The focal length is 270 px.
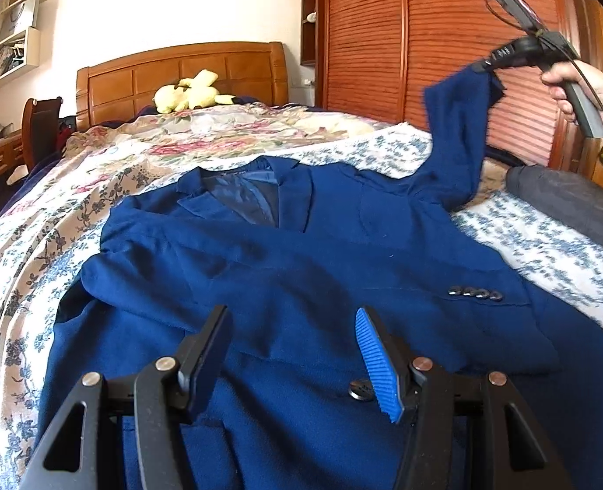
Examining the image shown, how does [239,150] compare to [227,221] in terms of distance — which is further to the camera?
[239,150]

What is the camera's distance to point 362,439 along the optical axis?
11.1 cm

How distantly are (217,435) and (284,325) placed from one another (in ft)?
0.300

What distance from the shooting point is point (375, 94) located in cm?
110.8

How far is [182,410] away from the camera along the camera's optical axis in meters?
0.058

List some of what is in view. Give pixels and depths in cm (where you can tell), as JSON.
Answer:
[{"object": "floral bedspread", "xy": [36, 257]}, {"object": "dark blue woven suit jacket", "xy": [298, 265], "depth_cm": 25.3}]

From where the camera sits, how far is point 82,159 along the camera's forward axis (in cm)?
76.0

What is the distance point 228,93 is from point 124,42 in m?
0.864

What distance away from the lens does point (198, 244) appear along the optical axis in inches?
10.38

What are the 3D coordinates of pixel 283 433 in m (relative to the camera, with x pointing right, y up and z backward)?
(-0.009, -0.103, -0.120)

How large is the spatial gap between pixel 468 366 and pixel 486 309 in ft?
0.252

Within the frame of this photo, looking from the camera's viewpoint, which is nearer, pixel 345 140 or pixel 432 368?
pixel 432 368

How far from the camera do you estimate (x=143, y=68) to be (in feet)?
3.932

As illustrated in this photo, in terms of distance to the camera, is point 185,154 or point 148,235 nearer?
point 148,235

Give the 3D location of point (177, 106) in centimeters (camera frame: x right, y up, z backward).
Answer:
(-69.1, 77.6, -124.3)

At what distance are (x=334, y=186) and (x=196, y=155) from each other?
455 millimetres

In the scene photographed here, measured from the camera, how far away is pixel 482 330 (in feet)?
0.564

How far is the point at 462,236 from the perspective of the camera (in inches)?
11.45
